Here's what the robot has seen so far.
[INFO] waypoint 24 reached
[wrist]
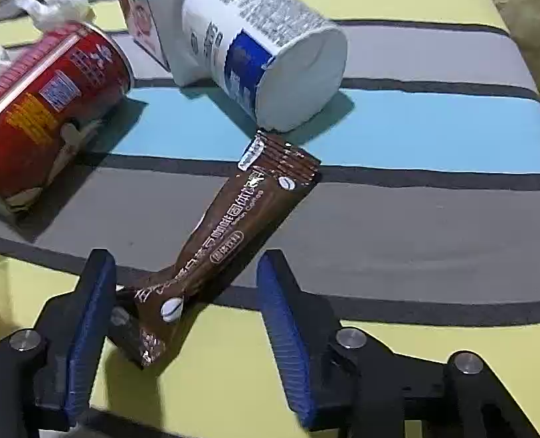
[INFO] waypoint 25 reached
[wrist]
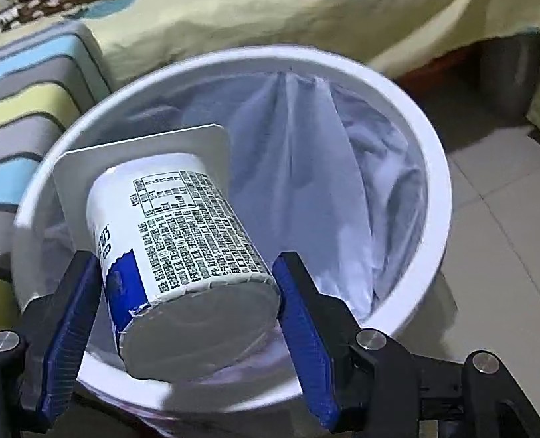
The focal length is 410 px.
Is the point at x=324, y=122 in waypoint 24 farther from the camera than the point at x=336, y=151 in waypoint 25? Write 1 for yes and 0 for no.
0

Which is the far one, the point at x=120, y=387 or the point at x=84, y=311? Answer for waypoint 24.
point at x=120, y=387

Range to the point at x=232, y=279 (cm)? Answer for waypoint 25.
10

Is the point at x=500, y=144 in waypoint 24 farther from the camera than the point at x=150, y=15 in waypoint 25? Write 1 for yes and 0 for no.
0

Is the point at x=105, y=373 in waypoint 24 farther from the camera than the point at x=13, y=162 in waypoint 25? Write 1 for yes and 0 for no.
0

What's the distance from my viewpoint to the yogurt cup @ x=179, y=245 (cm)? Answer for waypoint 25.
10

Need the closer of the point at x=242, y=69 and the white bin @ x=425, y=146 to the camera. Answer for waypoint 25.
white bin @ x=425, y=146

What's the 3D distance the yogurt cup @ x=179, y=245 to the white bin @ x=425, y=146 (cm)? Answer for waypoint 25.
15

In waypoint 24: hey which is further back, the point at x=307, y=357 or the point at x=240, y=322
point at x=240, y=322

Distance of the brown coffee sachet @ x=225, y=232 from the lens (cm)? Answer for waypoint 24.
13

